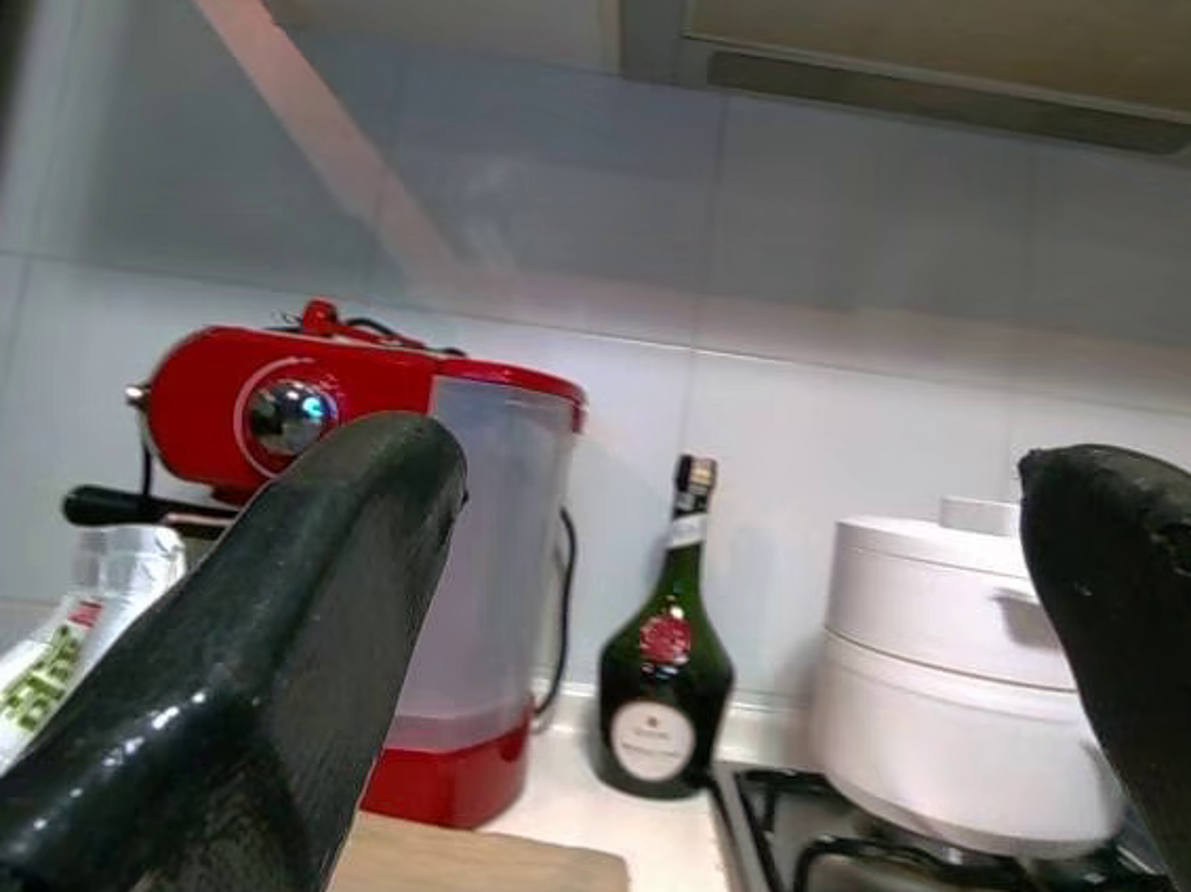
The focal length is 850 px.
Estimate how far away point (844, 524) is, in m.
0.545
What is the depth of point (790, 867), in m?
0.467
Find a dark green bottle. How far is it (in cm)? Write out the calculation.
Pixel: (655, 676)
Endpoints: (635, 793), (715, 475)
Size in the image = √((715 - 635)² + (793 - 475)²) = 328 px
Physical size ≈ 22.0 cm
Distance = focal length · physical size / size in the image = 850 · 22.0 / 328 = 57.0 cm
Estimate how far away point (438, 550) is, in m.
0.094
